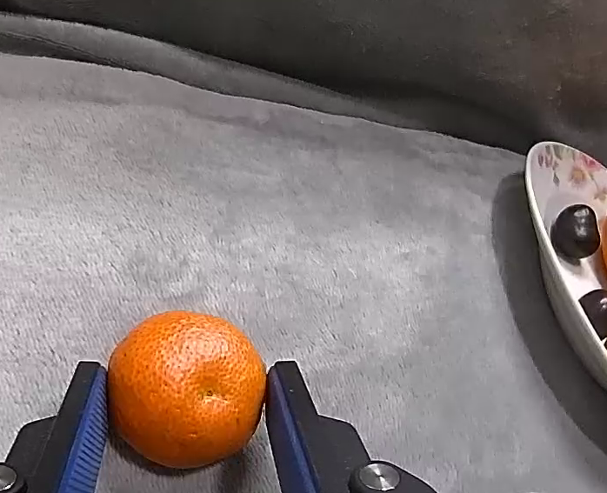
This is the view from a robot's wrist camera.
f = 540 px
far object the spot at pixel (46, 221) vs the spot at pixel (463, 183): the spot at pixel (463, 183)
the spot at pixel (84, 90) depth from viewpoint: 7.1 in
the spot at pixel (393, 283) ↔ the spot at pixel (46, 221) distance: 4.7 in
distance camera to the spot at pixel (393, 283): 7.5 in
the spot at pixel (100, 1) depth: 7.3 in
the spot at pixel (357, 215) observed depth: 8.1 in
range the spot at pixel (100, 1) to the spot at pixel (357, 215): 5.2 in
